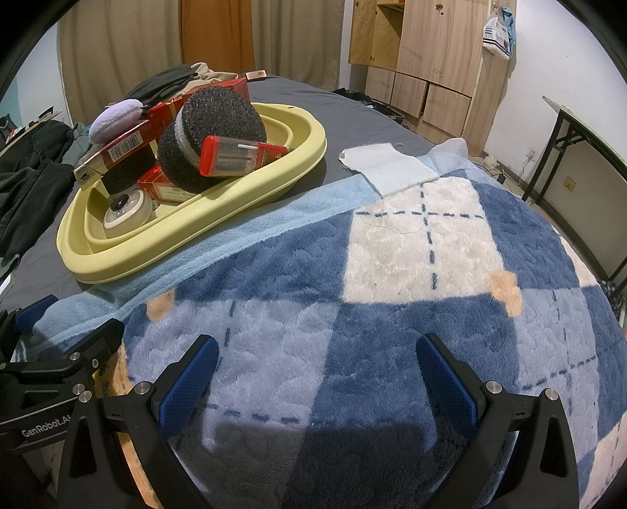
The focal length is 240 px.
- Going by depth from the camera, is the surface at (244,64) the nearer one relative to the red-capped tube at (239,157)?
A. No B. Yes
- A
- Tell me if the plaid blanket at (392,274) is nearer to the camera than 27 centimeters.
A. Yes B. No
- A
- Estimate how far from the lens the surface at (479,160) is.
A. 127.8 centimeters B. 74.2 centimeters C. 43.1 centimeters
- A
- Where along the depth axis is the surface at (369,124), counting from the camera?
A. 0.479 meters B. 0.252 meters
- B
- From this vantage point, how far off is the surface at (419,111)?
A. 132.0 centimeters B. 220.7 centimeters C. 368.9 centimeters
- A
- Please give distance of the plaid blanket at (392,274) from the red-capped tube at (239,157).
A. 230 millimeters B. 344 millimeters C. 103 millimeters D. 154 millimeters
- C
